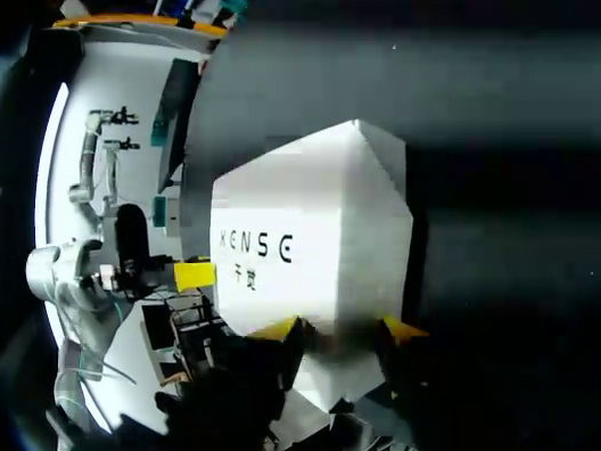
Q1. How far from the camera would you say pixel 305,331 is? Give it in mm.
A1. 112 millimetres.

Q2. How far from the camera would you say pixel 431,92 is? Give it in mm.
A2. 103 millimetres.

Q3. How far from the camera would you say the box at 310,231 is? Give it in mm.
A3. 112 millimetres.

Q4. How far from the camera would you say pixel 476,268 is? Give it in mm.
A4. 88 millimetres.

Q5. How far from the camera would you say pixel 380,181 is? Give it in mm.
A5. 105 millimetres.

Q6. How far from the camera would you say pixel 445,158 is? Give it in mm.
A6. 100 millimetres.

